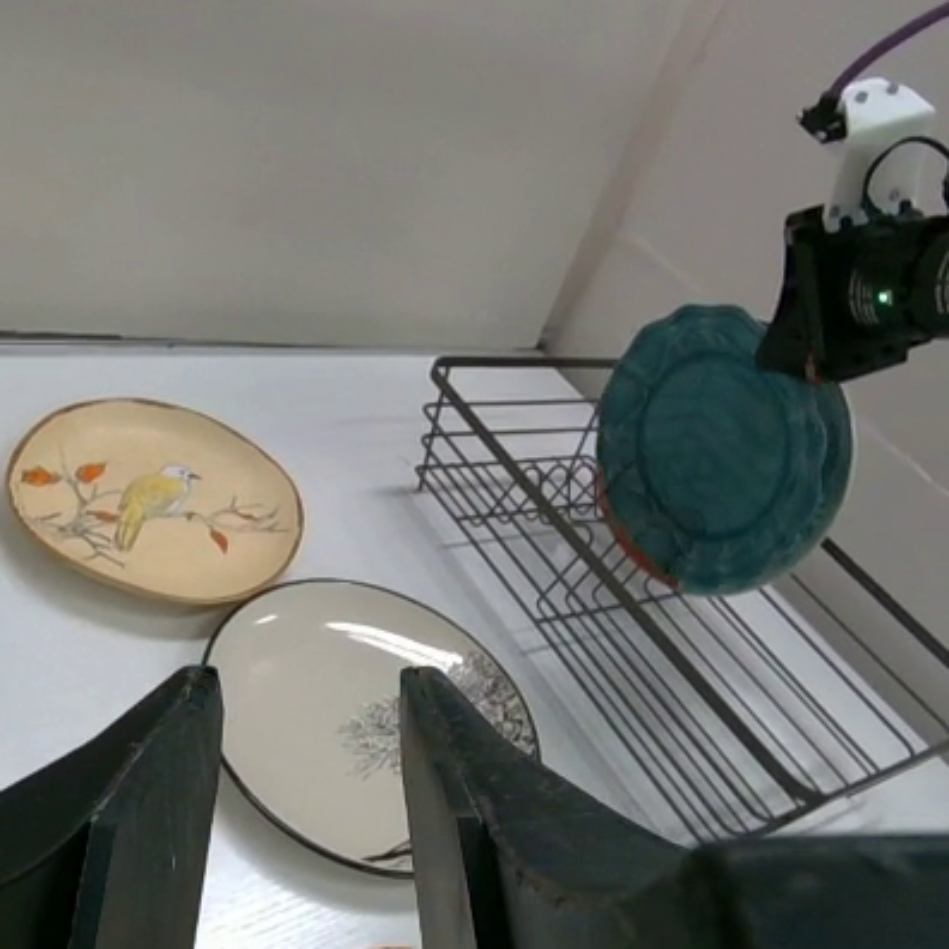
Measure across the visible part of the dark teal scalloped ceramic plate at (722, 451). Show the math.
Physical size ≈ 20.1 cm
Edges: (614, 374), (818, 541)
Apparent size = √((818 - 614)² + (541 - 374)²) = 264 px
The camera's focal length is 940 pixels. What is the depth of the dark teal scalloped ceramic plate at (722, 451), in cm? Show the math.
Depth = focal length × physical size / apparent size = 940 × 20.1 / 264 = 71.6 cm
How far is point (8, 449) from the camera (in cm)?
63.6
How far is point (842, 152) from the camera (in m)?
0.496
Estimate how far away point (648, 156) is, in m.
0.952
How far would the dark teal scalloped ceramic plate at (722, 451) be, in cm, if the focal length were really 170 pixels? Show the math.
Depth = focal length × physical size / apparent size = 170 × 20.1 / 264 = 12.9 cm
